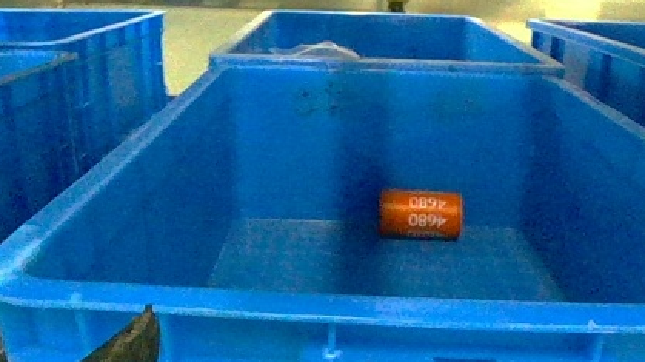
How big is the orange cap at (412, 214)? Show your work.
Actual size: about 7.7 cm
Edge pixels: (378, 213), (461, 216)
Apparent size = sqrt((461 - 378)^2 + (216 - 213)^2) = 83 px
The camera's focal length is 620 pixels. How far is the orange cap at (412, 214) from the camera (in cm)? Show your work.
Distance = focal length * actual size / apparent size = 620 * 7.7 / 83 = 57.5 cm
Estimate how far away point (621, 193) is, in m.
0.412
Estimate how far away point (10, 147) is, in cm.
49.7
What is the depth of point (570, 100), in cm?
51.5
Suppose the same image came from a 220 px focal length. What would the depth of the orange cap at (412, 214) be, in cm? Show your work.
Distance = focal length * actual size / apparent size = 220 * 7.7 / 83 = 20.4 cm
